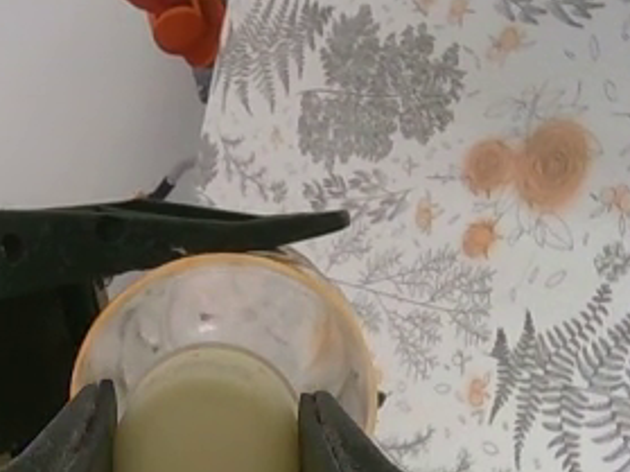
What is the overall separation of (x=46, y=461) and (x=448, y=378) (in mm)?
405

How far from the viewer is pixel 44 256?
8.78 inches

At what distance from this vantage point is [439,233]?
1.672 feet

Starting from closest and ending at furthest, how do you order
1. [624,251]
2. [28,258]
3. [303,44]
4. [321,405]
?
[321,405]
[28,258]
[624,251]
[303,44]

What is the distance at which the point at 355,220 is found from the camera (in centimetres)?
57.1

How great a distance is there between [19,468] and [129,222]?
15.0 cm

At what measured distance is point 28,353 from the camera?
0.24 metres

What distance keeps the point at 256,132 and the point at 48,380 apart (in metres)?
0.46

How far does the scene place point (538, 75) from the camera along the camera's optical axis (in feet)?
1.54

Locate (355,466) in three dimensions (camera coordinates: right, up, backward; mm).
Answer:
(5, -27, -105)

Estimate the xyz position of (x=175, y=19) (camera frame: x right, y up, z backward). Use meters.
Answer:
(-0.125, 0.192, -0.792)

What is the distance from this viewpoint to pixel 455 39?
20.54 inches

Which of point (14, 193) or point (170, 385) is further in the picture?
point (14, 193)

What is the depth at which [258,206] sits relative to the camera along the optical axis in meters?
0.66

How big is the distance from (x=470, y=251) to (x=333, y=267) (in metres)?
0.12

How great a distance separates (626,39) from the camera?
0.43 meters

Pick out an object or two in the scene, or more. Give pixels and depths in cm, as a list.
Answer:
- amber bottle (222,301): 16.7 cm
- pale yellow bottle cap (206,450): 13.9 cm

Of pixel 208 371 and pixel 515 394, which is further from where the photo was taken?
pixel 515 394
